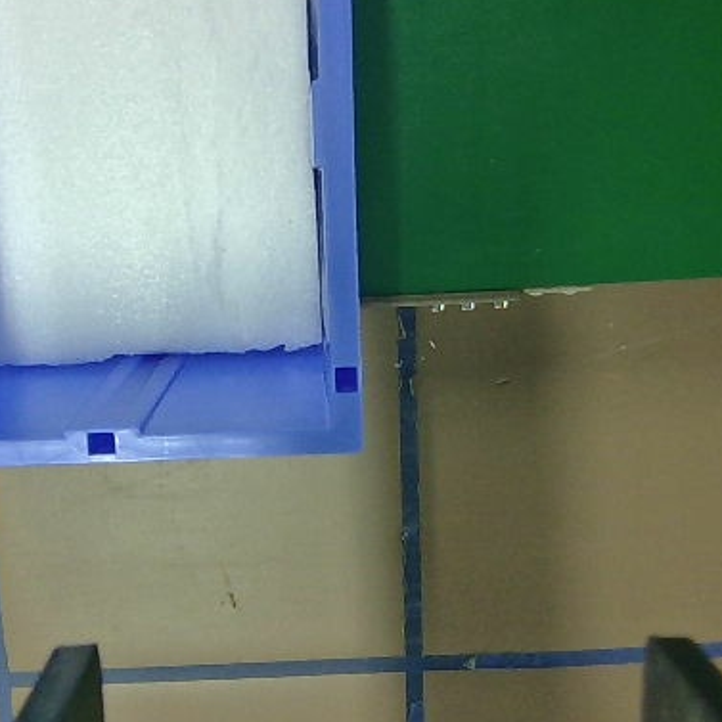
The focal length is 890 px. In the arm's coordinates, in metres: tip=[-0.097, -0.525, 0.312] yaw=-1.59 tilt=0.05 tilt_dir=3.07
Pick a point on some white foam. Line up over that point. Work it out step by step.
White foam: at (127, 20)
Spot straight below the gripper: (333, 419)
Gap right in the image ≈ -0.090 m
Gap up in the image ≈ 0.166 m
Image right, in the arm's axes = (cos(yaw), sin(yaw)) = (cos(-1.59), sin(-1.59)) = (-0.019, -1.000)
Image up, in the arm's axes = (-sin(yaw), cos(yaw)) = (1.000, -0.019)
Move = gap right × image right + gap up × image up = -0.090 × (-0.019, -1.000) + 0.166 × (1.000, -0.019) = (0.168, 0.087) m
Target = tip + move = (-0.097, -0.525) + (0.168, 0.087) = (0.071, -0.438) m
Distance to move = √(0.168² + 0.087²) = 0.189 m
Lined up before moving (within 0.02 m)? 0.189 ≥ 0.02, so no
